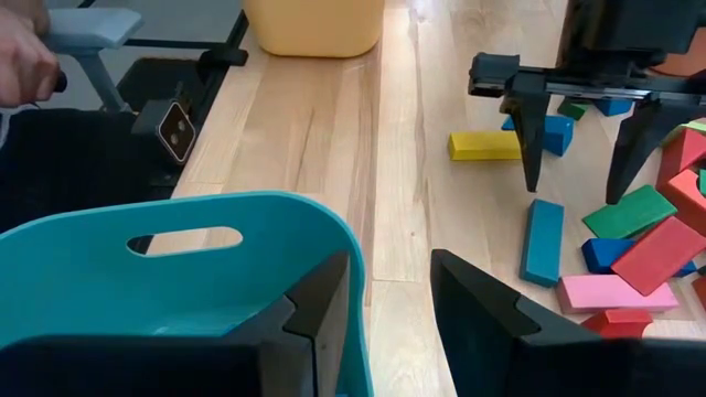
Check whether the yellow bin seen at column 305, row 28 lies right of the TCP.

no

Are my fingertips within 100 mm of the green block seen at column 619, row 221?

no

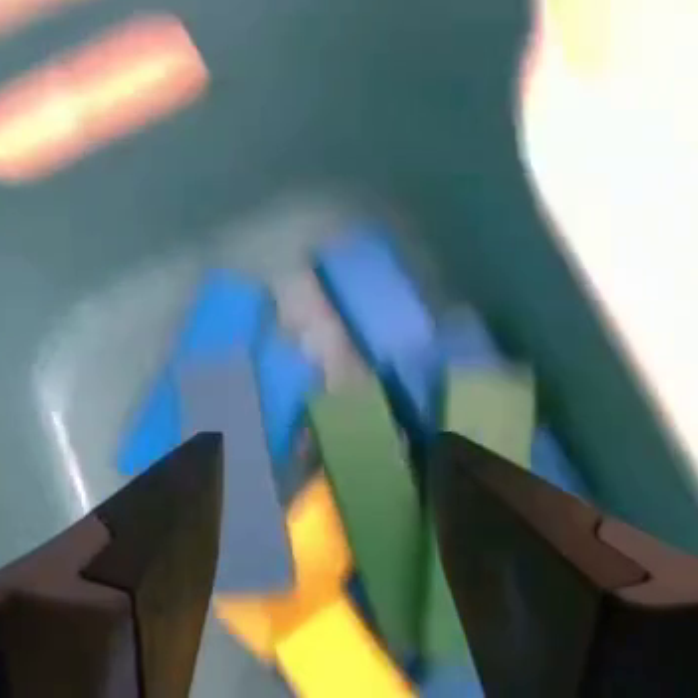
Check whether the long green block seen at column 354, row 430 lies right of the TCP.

yes

